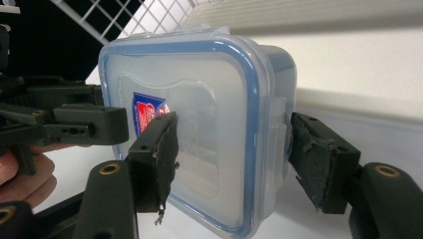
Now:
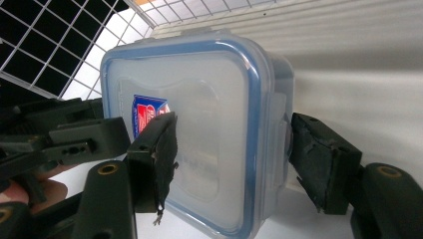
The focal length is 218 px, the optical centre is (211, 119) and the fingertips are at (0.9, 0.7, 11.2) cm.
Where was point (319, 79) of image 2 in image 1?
[330, 41]
